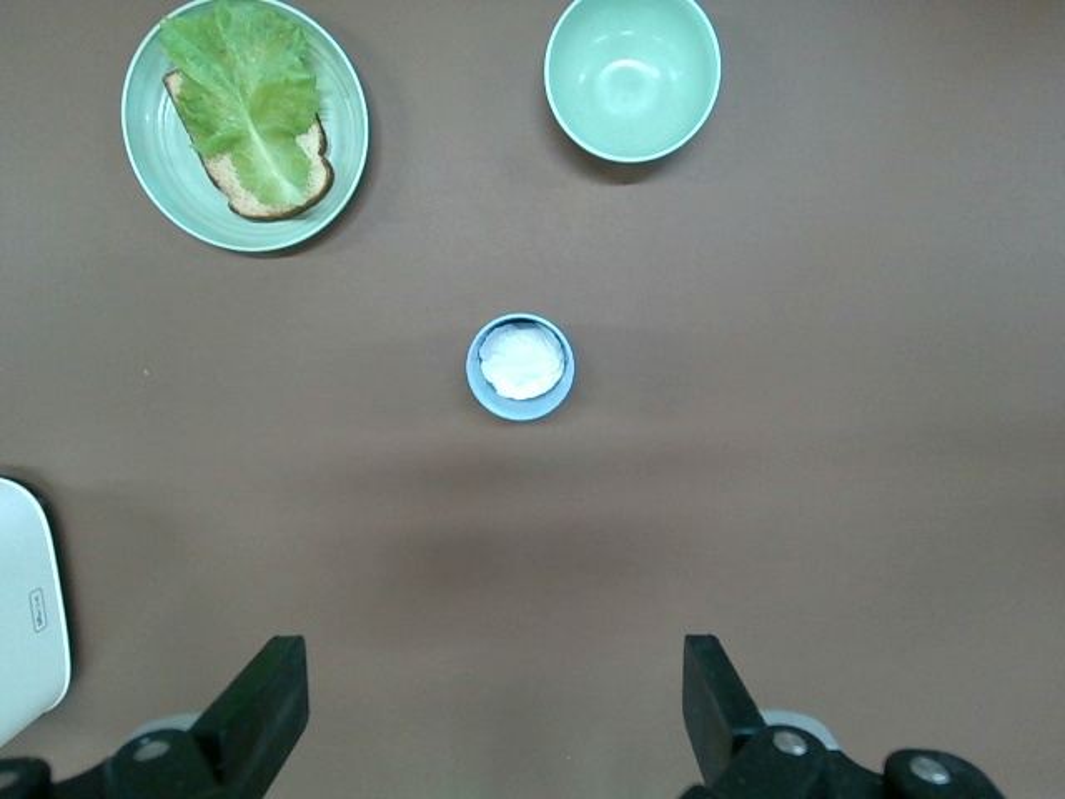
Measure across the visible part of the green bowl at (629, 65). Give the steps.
Real span ~ 13.4 cm
Edges: (544, 81), (719, 81)
Span in the image = 719 - 544 = 175 px
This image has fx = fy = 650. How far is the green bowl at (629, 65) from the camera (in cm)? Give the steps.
Depth = focal length * real span / span in the image = 650 * 13.4 / 175 = 49.8 cm
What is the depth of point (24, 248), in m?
0.556
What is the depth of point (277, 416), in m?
0.581
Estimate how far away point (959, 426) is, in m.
0.587
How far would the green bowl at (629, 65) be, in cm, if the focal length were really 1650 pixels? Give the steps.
Depth = focal length * real span / span in the image = 1650 * 13.4 / 175 = 126.3 cm
